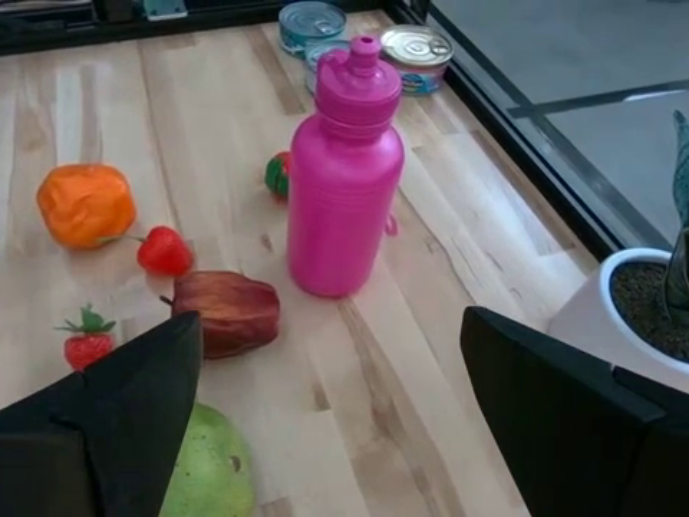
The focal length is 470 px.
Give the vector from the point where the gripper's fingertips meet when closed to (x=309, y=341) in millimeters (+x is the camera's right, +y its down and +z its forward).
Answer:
(-27, 45, 246)

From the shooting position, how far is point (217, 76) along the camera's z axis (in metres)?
0.543

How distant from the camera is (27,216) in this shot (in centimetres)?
39.1

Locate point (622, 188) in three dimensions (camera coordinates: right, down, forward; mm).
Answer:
(1024, -259, 1830)

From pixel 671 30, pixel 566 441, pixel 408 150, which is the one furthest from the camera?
pixel 671 30

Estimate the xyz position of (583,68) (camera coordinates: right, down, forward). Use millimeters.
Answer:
(1139, -914, 2342)

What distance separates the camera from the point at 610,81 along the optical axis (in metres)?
2.292

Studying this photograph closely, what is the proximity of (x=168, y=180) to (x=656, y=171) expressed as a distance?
202.8cm

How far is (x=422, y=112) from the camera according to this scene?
0.540 m

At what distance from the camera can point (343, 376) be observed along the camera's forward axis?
0.342m

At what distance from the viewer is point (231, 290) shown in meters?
0.311

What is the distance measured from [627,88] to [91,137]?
8.144ft

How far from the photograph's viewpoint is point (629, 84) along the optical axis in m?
2.299

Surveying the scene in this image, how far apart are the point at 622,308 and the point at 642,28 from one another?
3.007 metres

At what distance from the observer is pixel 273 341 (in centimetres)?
35.1

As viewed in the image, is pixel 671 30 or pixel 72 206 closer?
pixel 72 206

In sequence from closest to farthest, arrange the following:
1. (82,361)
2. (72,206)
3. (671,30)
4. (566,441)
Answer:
(566,441)
(82,361)
(72,206)
(671,30)

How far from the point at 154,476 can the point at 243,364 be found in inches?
10.55

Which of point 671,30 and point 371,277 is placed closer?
point 371,277

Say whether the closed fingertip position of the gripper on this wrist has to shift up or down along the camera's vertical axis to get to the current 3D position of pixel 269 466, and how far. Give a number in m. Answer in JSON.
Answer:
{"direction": "down", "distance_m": 0.116}

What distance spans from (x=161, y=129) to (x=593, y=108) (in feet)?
7.100

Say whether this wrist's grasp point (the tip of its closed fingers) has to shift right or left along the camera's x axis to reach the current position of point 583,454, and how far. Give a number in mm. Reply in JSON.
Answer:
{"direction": "right", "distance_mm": 36}

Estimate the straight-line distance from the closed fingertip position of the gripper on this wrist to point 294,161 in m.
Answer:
0.198

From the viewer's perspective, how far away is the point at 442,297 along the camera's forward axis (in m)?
0.394

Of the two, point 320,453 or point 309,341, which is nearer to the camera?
point 320,453

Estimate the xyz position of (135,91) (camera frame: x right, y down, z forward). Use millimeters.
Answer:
(-239, -192, 513)

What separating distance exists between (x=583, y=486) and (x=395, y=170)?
23.2 centimetres
